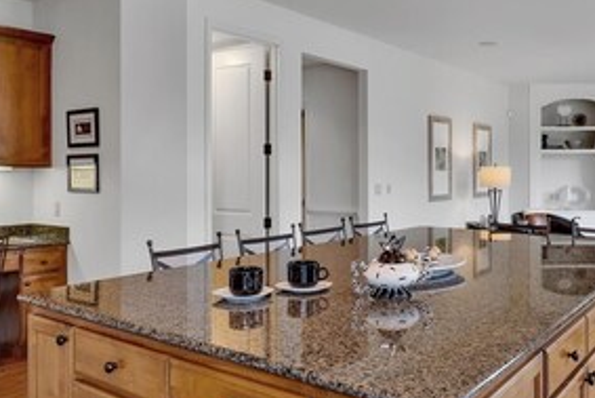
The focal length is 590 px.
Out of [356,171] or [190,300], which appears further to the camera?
[356,171]

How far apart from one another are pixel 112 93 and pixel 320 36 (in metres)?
1.84

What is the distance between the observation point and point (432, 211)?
261 inches

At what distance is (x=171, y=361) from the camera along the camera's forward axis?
5.10 ft

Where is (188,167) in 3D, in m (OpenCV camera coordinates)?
(-0.69, -0.22, 3.98)

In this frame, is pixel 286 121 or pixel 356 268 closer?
pixel 356 268

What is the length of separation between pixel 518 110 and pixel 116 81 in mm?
6643

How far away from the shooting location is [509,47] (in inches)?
232

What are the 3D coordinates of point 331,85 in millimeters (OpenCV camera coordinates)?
(364, -1159, 5928)

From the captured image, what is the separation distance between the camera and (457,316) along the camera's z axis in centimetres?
162

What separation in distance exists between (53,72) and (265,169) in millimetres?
1669

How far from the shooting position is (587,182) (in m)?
8.89

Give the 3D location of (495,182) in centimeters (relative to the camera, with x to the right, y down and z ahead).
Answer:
(250, -22, 716)

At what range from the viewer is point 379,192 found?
18.7 ft

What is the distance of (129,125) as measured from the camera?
3.92 m

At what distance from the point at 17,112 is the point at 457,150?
480 centimetres

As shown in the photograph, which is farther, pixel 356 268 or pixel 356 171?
pixel 356 171

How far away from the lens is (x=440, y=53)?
6230 millimetres

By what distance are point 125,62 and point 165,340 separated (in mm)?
2744

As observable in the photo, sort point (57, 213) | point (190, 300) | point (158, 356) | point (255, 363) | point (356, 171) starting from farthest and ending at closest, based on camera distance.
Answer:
point (356, 171), point (57, 213), point (190, 300), point (158, 356), point (255, 363)

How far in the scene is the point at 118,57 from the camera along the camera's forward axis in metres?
3.89

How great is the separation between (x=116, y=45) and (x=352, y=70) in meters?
2.42

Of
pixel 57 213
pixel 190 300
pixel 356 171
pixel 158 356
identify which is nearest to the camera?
pixel 158 356
